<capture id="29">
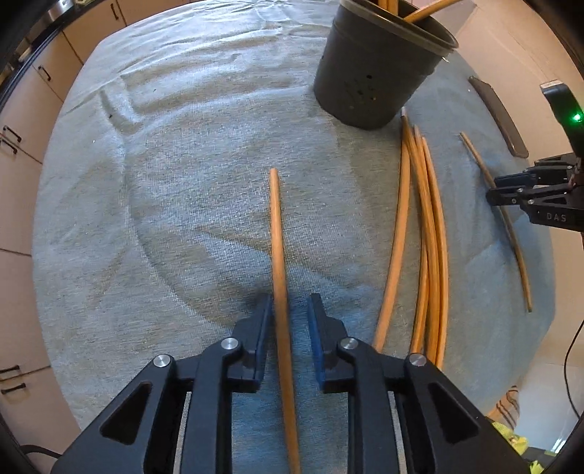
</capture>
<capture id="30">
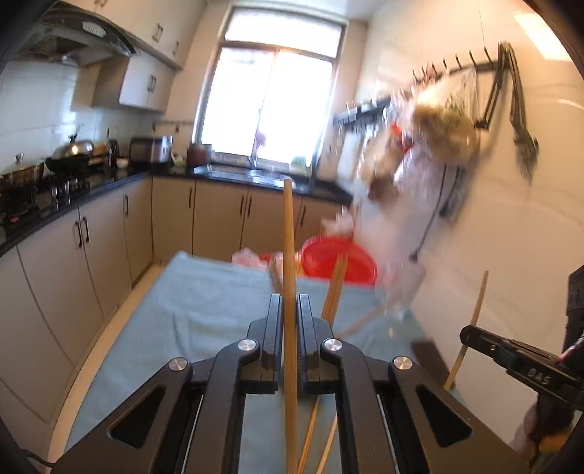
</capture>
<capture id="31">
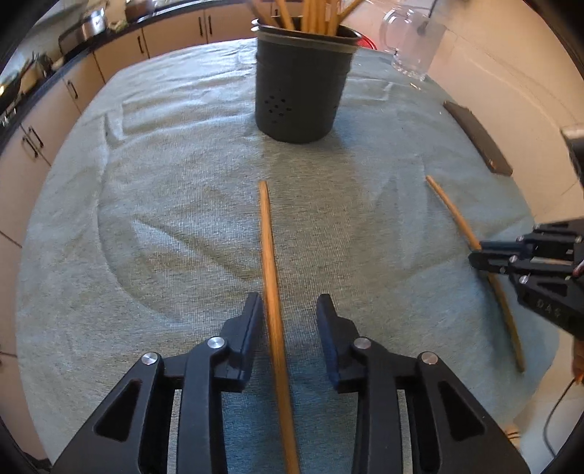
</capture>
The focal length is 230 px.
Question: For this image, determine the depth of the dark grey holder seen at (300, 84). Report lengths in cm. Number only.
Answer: 12.7

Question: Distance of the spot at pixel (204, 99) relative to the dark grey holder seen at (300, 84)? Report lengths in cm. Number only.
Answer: 14.3

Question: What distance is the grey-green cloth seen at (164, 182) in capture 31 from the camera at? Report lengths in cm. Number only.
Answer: 15.5

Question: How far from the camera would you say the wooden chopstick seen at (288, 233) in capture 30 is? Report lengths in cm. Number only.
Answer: 15.0

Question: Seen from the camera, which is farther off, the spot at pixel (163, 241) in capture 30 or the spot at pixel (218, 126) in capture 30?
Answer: spot at pixel (218, 126) in capture 30

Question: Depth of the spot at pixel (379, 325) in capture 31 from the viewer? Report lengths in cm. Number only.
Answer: 12.6

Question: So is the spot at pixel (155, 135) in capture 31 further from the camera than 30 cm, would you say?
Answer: No

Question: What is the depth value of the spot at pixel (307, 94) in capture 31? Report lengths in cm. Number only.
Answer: 13.6

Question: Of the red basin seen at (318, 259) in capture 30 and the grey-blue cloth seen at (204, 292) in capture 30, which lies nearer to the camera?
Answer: grey-blue cloth

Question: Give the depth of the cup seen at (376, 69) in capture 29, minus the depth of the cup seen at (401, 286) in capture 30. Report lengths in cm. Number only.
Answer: -42.8

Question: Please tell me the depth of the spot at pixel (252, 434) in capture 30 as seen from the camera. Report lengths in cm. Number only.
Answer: 22.5

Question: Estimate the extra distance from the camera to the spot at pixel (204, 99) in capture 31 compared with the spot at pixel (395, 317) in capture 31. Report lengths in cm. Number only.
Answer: 7.7

